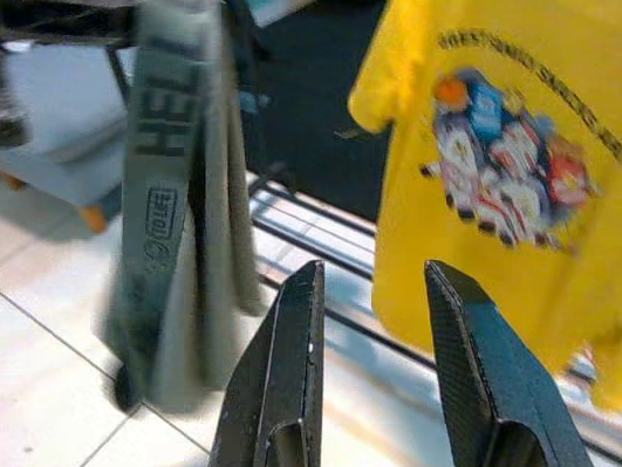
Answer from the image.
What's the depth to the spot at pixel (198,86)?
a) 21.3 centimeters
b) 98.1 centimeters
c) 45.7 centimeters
a
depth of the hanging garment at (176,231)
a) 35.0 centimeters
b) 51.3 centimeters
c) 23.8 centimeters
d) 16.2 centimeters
c
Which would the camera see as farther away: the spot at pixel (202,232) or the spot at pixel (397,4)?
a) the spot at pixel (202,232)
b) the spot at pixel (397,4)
b
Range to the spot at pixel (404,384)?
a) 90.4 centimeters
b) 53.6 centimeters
a
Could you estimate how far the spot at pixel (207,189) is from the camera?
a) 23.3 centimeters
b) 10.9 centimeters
a
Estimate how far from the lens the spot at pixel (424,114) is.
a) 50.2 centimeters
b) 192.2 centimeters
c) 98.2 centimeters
a
